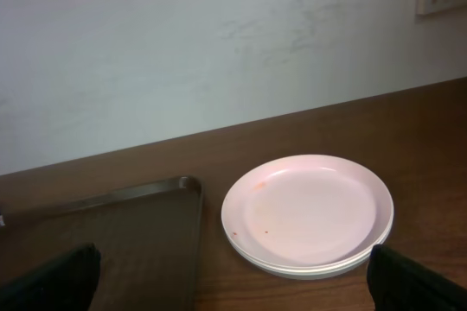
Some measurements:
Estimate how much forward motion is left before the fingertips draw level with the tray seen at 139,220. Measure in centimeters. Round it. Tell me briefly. That'd be 26 cm.
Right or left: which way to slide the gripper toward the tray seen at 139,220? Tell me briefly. From what I can see, left.
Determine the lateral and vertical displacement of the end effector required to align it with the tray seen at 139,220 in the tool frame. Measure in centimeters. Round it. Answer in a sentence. It's 14 cm left and 19 cm down in the gripper's frame.
